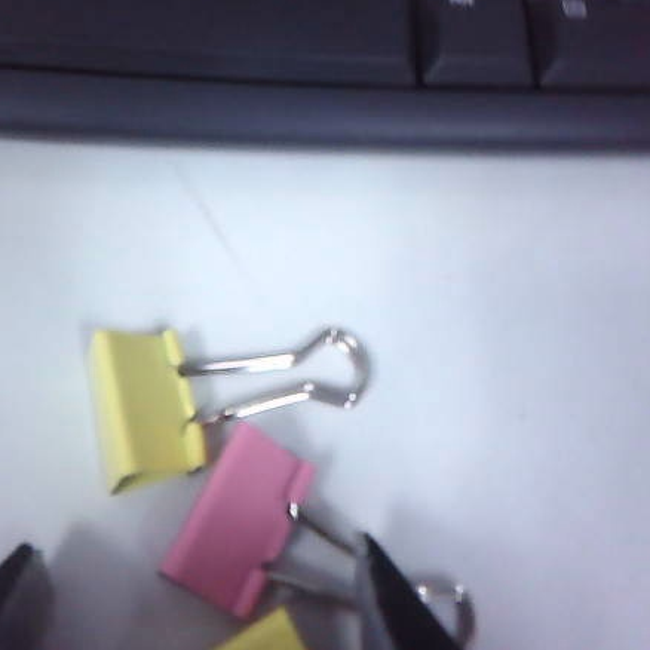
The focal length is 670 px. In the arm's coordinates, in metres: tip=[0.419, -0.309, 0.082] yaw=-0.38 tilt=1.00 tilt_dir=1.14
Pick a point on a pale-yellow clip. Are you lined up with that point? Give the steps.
Pale-yellow clip: at (146, 405)
Spot straight below the gripper: (196, 566)
Offset right in the image ~ -0.009 m
Offset up in the image ~ 0.019 m
Image right, in the arm's axes = (cos(yaw), sin(yaw)) = (cos(-0.38), sin(-0.38)) = (0.929, -0.371)
Image up, in the arm's axes = (-sin(yaw), cos(yaw)) = (0.371, 0.929)
Move = offset right * image right + offset up * image up = -0.009 * (0.929, -0.371) + 0.019 * (0.371, 0.929) = (-0.001, 0.021) m
Target = tip + move = (0.419, -0.309) + (-0.001, 0.021) = (0.418, -0.288) m
Distance to move = sqrt((-0.001)**2 + 0.021**2) = 0.021 m
Lined up (within 0.02 m)? 0.021 >= 0.02, so no
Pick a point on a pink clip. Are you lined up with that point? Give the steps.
Pink clip: at (236, 518)
Spot straight below the gripper: (196, 566)
Offset right in the image ~ 0.004 m
Offset up in the image ~ 0.005 m
Image right, in the arm's axes = (cos(yaw), sin(yaw)) = (cos(-0.38), sin(-0.38)) = (0.929, -0.371)
Image up, in the arm's axes = (-sin(yaw), cos(yaw)) = (0.371, 0.929)
Move = offset right * image right + offset up * image up = 0.004 * (0.929, -0.371) + 0.005 * (0.371, 0.929) = (0.006, 0.003) m
Target = tip + move = (0.419, -0.309) + (0.006, 0.003) = (0.425, -0.306) m
Distance to move = sqrt(0.006**2 + 0.003**2) = 0.007 m
Lined up (within 0.02 m)? 0.007 < 0.02, so yes
